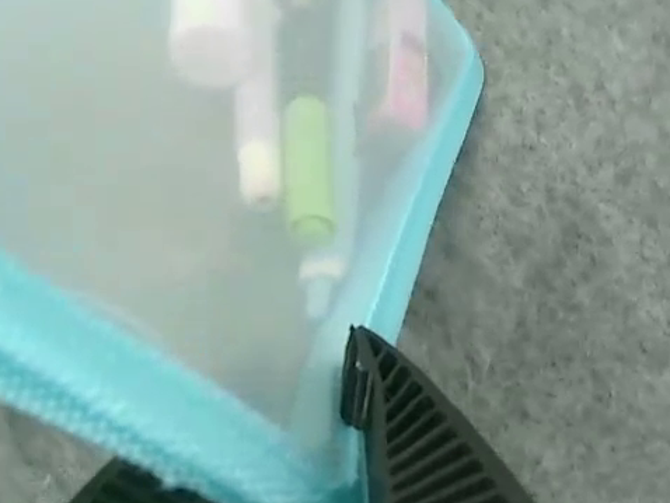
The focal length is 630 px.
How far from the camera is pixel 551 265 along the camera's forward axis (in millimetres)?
224

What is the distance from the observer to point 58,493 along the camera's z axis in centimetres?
18.4

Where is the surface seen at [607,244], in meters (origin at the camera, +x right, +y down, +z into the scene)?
(0.100, -0.003, 0.229)

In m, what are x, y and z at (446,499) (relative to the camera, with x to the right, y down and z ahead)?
(0.016, 0.036, 0.091)

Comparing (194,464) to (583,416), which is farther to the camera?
(583,416)

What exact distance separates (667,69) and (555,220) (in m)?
0.08

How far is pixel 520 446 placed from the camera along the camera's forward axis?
21.0 cm

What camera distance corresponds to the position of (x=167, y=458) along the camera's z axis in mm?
93

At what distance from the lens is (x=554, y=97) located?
0.23 metres

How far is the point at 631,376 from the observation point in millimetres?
221

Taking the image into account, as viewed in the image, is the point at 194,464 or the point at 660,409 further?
the point at 660,409

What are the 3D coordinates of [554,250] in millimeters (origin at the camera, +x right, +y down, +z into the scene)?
(79, -1, 226)

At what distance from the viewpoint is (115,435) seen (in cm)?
9.0

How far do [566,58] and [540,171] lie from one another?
0.151 feet

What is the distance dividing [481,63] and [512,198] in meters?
0.05

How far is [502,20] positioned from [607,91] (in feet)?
0.16

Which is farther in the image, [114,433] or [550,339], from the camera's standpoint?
[550,339]

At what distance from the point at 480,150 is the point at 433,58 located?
0.120ft

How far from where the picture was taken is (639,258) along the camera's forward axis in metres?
0.23

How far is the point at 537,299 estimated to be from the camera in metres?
0.22

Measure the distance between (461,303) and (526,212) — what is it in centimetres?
4.2
